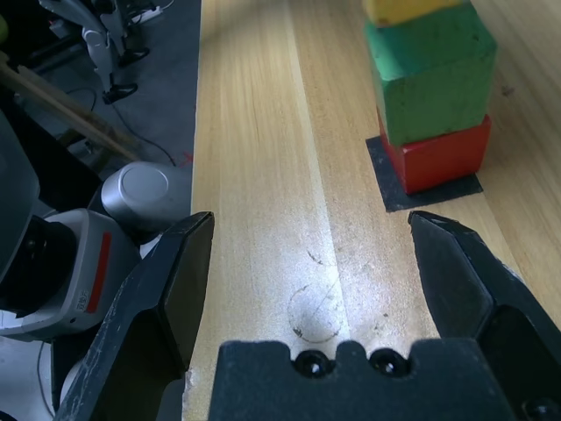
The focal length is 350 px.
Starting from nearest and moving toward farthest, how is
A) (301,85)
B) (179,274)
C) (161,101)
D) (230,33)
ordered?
(179,274) → (301,85) → (230,33) → (161,101)

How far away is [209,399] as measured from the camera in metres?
0.168

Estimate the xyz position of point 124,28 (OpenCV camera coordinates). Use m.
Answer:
(-0.942, -1.122, 2.107)

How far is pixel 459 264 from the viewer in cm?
8.9

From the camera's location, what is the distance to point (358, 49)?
0.841 ft

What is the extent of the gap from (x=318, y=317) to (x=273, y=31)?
248 millimetres

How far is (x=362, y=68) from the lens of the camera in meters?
0.246

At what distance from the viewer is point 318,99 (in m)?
0.244

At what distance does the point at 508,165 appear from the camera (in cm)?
17.8

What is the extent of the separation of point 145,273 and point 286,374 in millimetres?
49

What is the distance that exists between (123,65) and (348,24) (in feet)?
7.213

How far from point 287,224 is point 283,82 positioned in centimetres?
12.2

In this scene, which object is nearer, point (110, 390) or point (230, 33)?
point (110, 390)

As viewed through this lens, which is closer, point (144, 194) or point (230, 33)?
point (230, 33)

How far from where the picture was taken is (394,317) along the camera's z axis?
0.528ft

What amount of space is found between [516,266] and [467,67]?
9.1cm

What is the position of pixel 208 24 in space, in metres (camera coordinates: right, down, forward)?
(-0.068, -0.185, 0.339)

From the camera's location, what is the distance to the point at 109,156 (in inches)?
53.40

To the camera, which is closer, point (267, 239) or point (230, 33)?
point (267, 239)

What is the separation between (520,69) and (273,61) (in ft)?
0.559

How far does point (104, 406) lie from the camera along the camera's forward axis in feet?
0.209

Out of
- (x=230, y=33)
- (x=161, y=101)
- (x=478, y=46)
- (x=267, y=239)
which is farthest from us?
(x=161, y=101)

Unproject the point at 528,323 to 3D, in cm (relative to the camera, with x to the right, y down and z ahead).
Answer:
(5.2, 2.3, 7.1)
